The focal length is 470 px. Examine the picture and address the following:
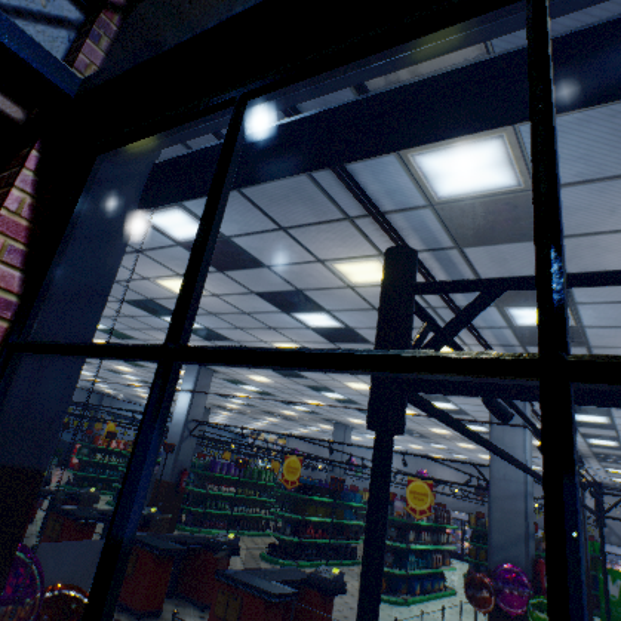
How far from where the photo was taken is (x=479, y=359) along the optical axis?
1.02m

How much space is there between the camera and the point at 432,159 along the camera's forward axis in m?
3.90

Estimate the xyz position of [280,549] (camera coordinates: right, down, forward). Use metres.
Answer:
(-0.95, 6.96, 15.10)

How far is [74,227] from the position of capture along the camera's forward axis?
2.35 meters

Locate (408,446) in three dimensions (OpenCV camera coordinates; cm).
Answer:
(532, 733, 2795)

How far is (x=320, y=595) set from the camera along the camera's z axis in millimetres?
7979

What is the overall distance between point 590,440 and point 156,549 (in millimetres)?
13055

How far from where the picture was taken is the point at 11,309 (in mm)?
2141

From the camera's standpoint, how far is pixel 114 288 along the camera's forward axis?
8976 millimetres

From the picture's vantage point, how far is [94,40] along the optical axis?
2.47m

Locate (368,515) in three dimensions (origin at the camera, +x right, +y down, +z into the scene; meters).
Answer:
(0.21, 0.77, 1.96)

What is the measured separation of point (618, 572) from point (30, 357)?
20.4 m

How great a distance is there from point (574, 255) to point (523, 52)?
4.02 metres

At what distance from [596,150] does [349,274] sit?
3426 mm

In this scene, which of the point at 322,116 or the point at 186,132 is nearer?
the point at 322,116

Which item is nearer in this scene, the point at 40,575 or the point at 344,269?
the point at 40,575

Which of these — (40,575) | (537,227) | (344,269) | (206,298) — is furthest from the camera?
(206,298)

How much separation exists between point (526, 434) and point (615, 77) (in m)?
9.95

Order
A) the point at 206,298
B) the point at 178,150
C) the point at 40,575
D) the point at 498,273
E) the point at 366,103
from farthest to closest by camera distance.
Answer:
1. the point at 206,298
2. the point at 498,273
3. the point at 178,150
4. the point at 40,575
5. the point at 366,103

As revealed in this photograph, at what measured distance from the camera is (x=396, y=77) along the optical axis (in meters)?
3.13

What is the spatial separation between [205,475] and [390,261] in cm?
1724

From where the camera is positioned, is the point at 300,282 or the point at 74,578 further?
the point at 300,282

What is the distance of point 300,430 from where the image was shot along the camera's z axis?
103 ft
